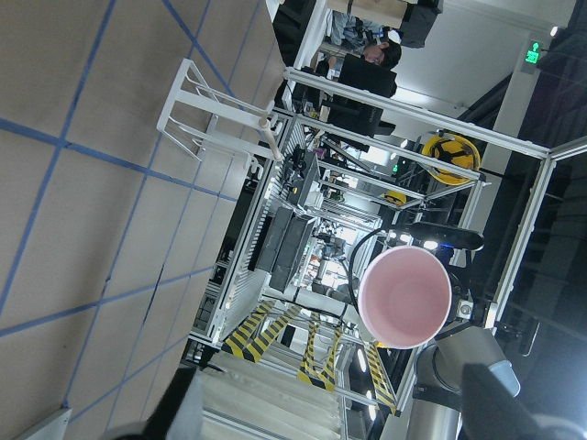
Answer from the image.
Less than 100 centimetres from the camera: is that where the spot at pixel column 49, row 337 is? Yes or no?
Yes.

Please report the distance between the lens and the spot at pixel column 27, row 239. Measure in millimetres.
Close to 496 millimetres.

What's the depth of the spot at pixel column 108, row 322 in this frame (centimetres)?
It's about 78 centimetres away.

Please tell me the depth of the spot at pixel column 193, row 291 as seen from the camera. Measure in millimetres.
The spot at pixel column 193, row 291 sits about 1293 millimetres away.

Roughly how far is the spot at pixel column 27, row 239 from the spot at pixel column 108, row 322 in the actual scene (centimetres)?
Just about 33 centimetres.

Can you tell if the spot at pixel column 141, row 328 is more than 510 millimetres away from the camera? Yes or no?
Yes.

